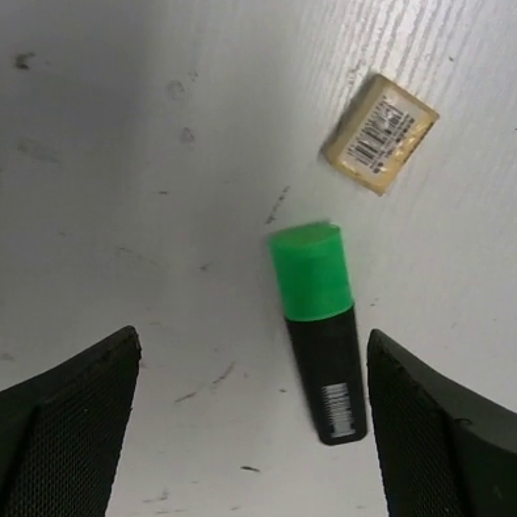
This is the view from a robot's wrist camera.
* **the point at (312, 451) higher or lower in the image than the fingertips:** lower
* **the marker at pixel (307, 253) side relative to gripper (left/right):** right
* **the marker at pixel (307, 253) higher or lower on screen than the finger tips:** higher
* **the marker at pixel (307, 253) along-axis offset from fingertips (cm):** 4
